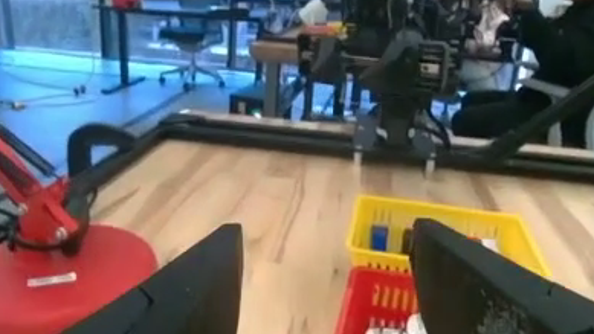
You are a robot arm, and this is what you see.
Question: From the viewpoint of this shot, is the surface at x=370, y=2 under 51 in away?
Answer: Yep.

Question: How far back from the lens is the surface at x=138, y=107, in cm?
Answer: 406.6 cm.

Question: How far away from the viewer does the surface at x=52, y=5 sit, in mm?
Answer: 4628 mm.

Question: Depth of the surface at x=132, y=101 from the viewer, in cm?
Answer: 422.4 cm.

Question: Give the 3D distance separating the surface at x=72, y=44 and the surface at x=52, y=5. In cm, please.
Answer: 40.5 cm.

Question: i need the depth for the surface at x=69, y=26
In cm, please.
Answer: 468.0 cm.

